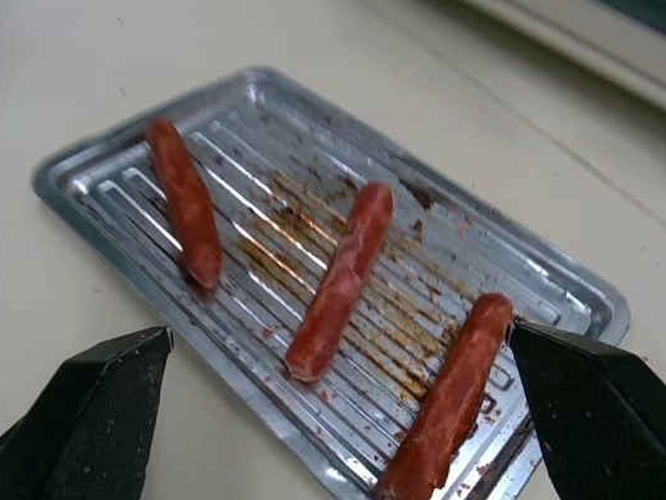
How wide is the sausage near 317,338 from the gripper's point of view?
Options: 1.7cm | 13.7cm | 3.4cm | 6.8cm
1.7cm

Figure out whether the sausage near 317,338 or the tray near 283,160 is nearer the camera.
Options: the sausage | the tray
the sausage

